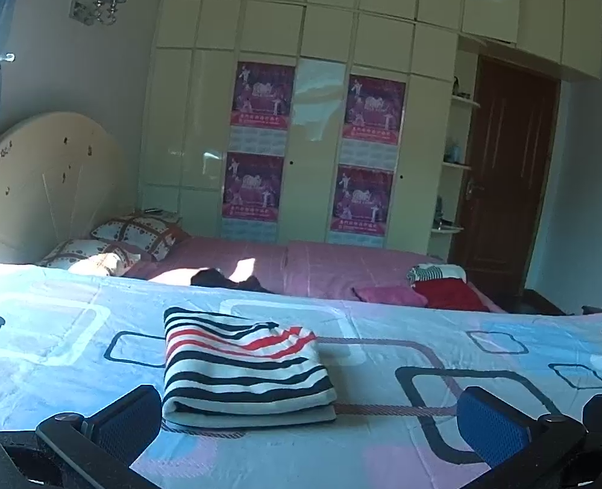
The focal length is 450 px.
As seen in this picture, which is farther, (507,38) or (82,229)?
(507,38)

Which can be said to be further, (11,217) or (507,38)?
(507,38)

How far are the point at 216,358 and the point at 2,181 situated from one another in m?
1.190

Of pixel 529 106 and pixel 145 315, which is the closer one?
pixel 145 315

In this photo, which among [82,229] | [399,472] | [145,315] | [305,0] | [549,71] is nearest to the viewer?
[399,472]

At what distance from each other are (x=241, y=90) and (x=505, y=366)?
2.538m

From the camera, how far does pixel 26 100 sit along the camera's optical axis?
4.712 feet

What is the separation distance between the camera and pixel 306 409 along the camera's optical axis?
51.7 centimetres

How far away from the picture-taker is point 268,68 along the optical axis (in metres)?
2.795

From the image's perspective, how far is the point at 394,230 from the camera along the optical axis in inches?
122.04

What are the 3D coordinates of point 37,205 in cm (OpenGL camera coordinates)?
(-100.7, 17.0, -151.9)

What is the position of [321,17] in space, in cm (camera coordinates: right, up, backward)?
(12.4, 150.3, -271.4)

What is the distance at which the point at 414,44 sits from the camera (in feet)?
9.132

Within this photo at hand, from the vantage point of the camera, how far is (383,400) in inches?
23.18

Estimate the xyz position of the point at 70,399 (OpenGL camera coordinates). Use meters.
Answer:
(-0.292, -0.188, -0.492)

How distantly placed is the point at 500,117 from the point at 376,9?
4.665 ft

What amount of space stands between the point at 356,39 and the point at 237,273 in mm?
1789

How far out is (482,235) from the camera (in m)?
3.621

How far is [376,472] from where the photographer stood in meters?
0.439

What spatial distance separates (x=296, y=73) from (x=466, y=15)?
1267mm

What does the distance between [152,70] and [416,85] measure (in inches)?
69.15

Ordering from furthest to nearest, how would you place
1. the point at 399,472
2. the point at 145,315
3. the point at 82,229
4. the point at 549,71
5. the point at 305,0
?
the point at 549,71
the point at 305,0
the point at 82,229
the point at 145,315
the point at 399,472

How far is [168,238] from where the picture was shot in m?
2.159
